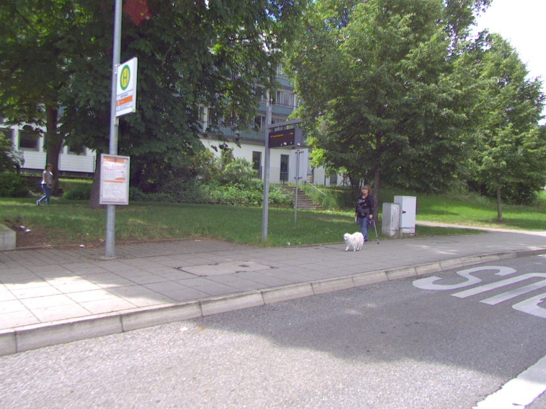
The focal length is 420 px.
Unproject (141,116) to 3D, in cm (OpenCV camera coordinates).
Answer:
(-452, -291, 1405)

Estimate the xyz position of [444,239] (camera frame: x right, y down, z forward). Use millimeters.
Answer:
(5171, 1026, 13452)

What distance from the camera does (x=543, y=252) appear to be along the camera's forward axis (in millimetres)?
12411

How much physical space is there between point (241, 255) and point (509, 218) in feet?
63.8

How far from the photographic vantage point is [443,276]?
819 cm

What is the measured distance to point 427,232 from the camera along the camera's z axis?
15075 millimetres

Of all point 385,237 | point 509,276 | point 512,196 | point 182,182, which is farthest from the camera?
point 512,196

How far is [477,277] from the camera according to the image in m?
8.27

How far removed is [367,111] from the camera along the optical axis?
14.8 metres

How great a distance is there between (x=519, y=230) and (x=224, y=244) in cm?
1370

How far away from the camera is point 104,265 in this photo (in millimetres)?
6652

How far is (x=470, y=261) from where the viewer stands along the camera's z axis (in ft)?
32.3

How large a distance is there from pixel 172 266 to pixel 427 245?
7445mm

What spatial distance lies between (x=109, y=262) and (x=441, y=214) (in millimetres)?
21733

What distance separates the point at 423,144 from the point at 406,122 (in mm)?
2345

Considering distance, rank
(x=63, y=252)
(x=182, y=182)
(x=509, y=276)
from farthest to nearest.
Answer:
(x=182, y=182) > (x=509, y=276) > (x=63, y=252)

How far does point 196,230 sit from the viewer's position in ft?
37.6

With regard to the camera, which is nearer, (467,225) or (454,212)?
(467,225)

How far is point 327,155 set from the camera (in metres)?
16.7

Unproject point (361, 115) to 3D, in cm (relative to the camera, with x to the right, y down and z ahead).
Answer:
(313, -309, 1562)

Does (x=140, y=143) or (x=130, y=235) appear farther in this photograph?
(x=140, y=143)

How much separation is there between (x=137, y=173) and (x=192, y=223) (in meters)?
15.8

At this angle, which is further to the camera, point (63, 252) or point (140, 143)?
point (140, 143)
